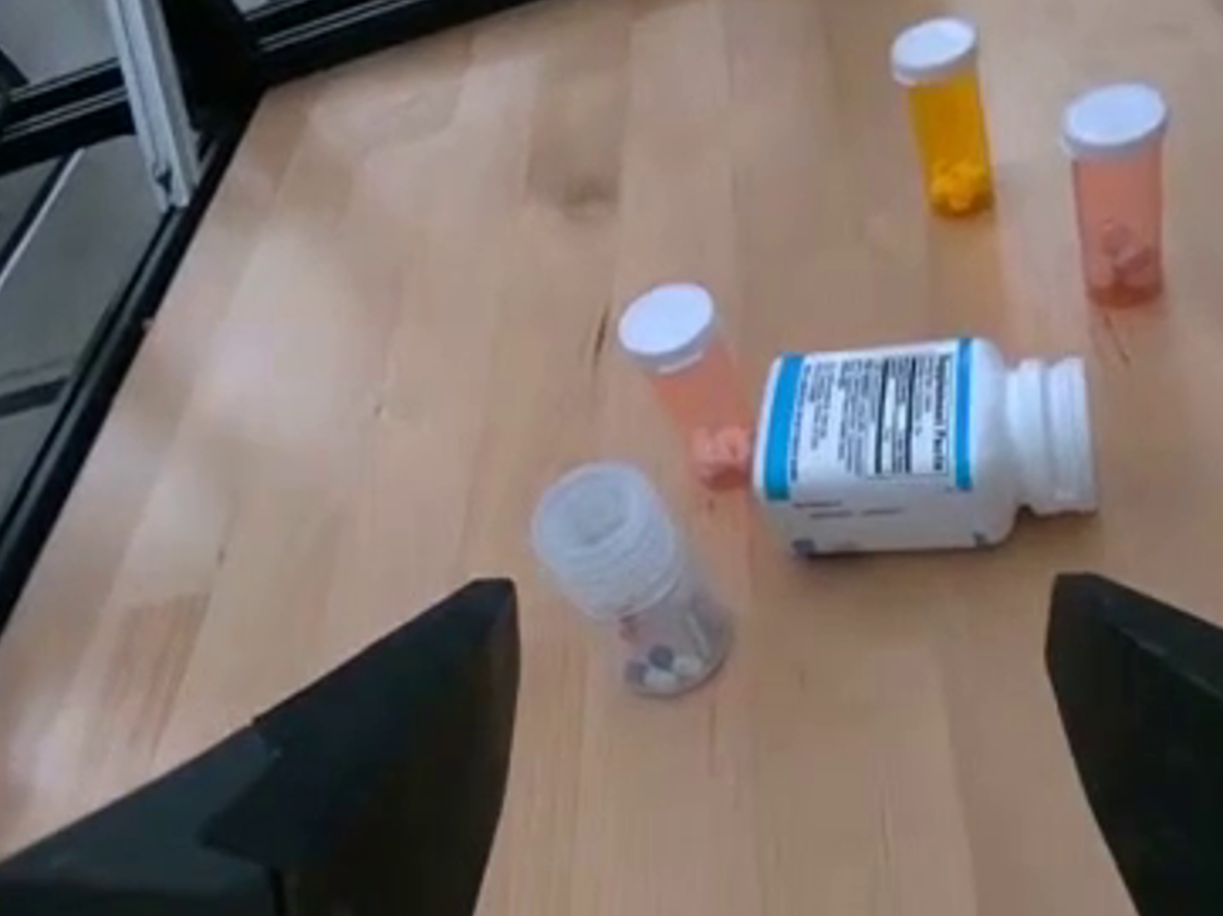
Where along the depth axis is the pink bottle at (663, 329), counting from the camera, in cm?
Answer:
About 29.0cm.
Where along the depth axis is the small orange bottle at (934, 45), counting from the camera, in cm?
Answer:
About 33.6cm.
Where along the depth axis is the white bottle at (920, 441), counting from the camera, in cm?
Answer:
About 26.8cm.
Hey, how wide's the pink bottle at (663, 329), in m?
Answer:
About 0.022m.
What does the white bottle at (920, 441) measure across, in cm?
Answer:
About 5.2cm.
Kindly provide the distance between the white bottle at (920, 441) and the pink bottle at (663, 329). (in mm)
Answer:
About 73mm.
